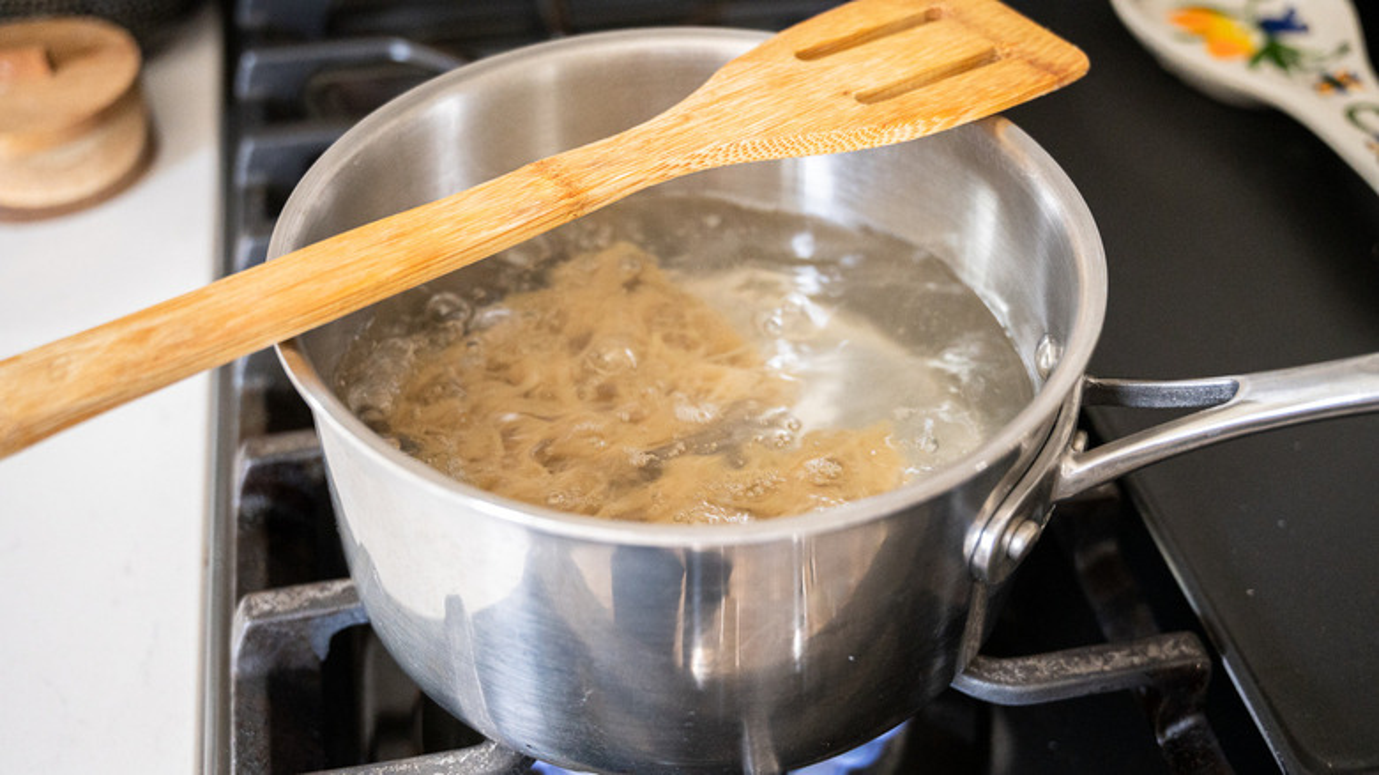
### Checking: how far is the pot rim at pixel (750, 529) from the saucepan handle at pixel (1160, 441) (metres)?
Approximately 0.102m.

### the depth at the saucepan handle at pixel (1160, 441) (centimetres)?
Approximately 40.9cm.

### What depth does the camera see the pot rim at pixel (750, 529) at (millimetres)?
Approximately 362mm.

